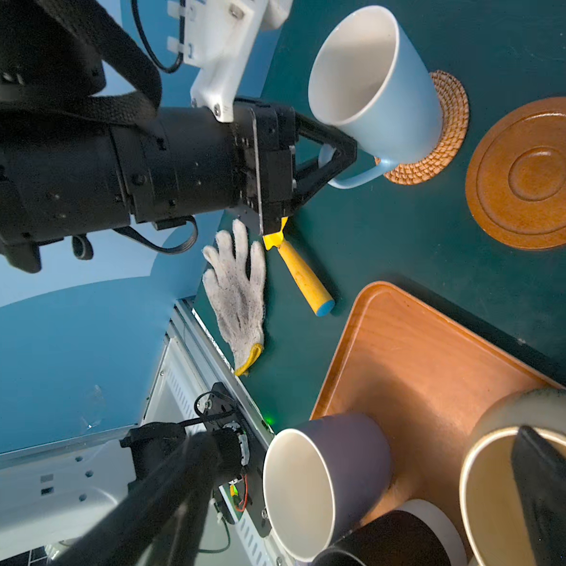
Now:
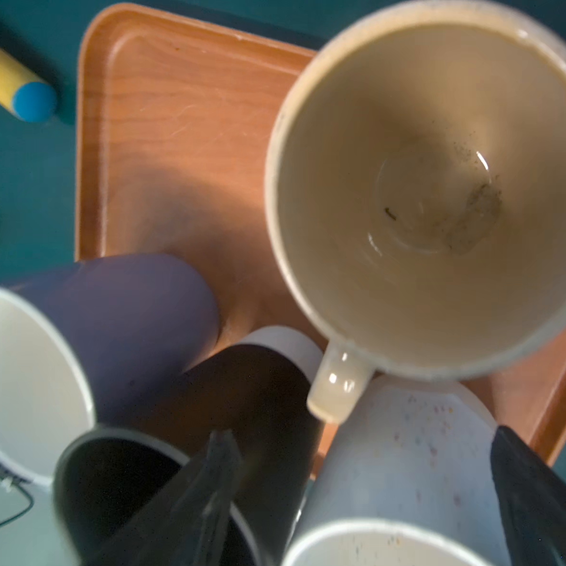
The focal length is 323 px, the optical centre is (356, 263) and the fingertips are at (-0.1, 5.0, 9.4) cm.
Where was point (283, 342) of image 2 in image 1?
[435, 523]
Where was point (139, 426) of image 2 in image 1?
[364, 558]
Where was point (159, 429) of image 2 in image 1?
[372, 564]
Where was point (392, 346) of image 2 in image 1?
out of view
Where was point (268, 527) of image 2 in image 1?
out of view
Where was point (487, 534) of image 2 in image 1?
out of view
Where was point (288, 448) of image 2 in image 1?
out of view
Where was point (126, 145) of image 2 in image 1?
[363, 343]
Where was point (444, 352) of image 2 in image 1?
out of view
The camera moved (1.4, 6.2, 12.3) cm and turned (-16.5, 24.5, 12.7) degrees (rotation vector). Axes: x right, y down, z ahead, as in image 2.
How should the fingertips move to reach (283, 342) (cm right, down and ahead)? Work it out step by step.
Same point in image 1: (435, 523)
Lens distortion: small, but non-square pixels can throw off triangulation
Depth ≈ 17.9 cm
Right of the camera ≈ -4.0 cm
Down from the camera ≈ 4.1 cm
From the fingertips = (right, down, depth) - fingertips = (-4.0, 4.1, 17.9) - (-0.1, 5.0, 9.4) = (-3.9, -0.9, 8.5) cm
Between the fingers? no
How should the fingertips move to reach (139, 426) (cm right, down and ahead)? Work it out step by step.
Same point in image 1: (364, 558)
Lens distortion: small
Corrected for the turn = (364, 558) rotated by (16.5, -24.5, -12.7) degrees = (280, 434)
Disparity in x = 280 - 139 = 141 px
Pixels from centre = 280 - 356 = -76 px
Depth = (focal length × move right - pixels from centre × move ahead) / disparity = (323 × 1.4 - (-76) × 12.3) / 141 = (452.2 - (-934.8)) / 141 = 1387 / 141 = 9.8 cm
Right of the camera ≈ -6.7 cm
Down from the camera ≈ 4.7 cm
From the fingertips = (right, down, depth) - fingertips = (-6.7, 4.7, 9.8) - (-0.1, 5.0, 9.4) = (-6.6, -0.3, 0.4) cm
Between the fingers? no
